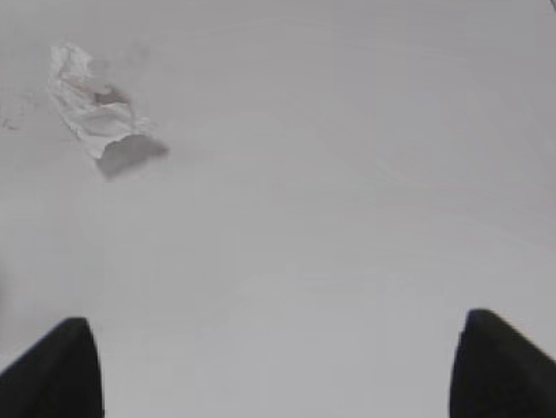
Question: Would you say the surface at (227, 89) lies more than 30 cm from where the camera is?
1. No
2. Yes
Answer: 2

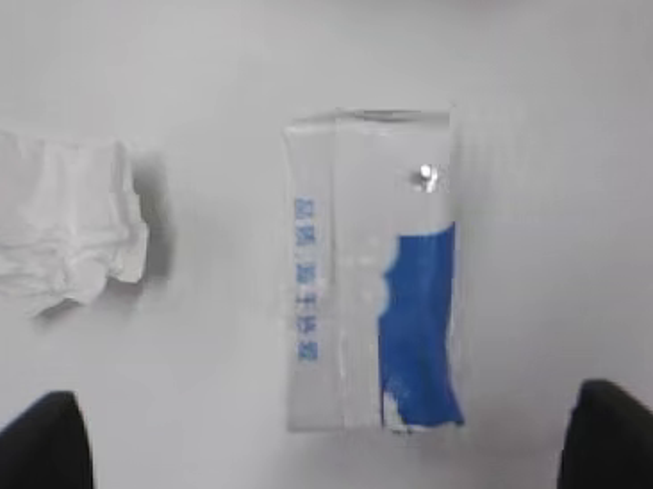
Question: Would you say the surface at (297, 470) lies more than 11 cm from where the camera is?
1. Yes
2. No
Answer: 1

